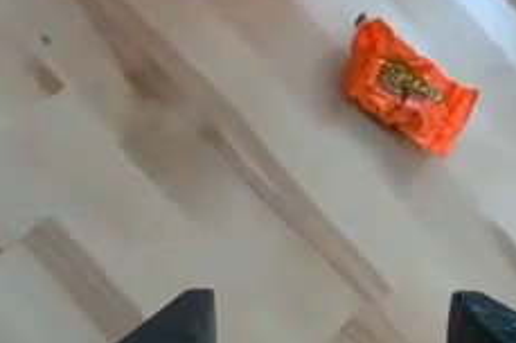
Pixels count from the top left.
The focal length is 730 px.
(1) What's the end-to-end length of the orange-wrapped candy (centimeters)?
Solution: 7.2 centimeters
